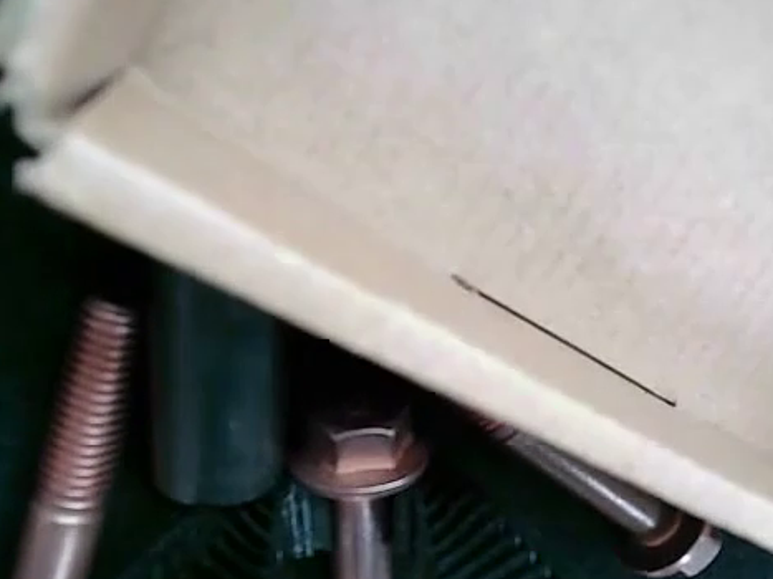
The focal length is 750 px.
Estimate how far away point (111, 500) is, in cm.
11.0
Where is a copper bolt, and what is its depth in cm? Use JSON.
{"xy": [356, 455], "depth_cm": 10.1}
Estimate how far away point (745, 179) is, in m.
0.114
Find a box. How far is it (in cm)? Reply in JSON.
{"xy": [568, 153], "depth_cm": 10.6}
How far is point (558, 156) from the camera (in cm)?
10.6
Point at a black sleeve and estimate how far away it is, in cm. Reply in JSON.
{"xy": [216, 399], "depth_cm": 9.4}
